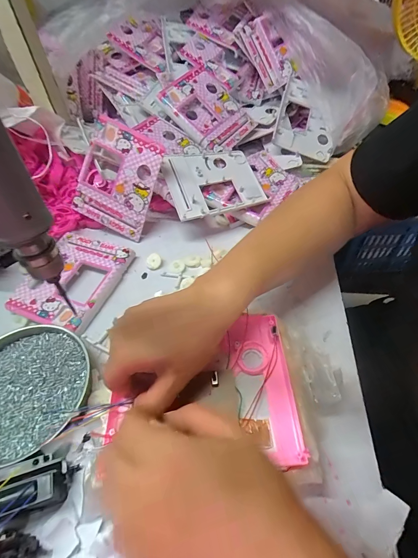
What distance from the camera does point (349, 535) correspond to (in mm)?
229

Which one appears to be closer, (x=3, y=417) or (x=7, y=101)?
(x=3, y=417)

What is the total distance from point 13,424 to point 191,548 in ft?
0.74

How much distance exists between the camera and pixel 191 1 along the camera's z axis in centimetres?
57.1

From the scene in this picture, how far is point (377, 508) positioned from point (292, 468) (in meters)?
0.08

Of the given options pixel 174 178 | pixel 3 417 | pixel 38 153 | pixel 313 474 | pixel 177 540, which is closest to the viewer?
pixel 177 540

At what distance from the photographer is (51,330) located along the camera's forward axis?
336 millimetres

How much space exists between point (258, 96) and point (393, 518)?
2.068 feet

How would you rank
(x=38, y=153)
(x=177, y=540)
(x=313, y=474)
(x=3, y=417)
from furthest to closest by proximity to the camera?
(x=38, y=153) → (x=3, y=417) → (x=313, y=474) → (x=177, y=540)

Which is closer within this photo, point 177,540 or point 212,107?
point 177,540

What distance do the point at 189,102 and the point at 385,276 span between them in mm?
875

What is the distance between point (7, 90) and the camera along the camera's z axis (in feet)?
1.57

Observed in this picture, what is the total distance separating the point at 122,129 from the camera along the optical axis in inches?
15.98

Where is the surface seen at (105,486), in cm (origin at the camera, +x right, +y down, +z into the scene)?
(-6.2, 12.5, 17.6)

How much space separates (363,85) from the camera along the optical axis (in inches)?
19.88

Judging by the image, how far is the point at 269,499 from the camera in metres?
0.15

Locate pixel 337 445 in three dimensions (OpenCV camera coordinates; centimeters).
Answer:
(11.7, 15.2, 26.8)

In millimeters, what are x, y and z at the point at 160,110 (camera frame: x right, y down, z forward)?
(-81, -279, 486)

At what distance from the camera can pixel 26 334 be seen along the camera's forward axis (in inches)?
13.22

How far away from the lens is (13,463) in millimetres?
246

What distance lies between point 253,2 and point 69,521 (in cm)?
78.9

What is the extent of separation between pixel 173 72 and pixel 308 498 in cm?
61.8

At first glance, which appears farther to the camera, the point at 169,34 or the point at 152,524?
the point at 169,34
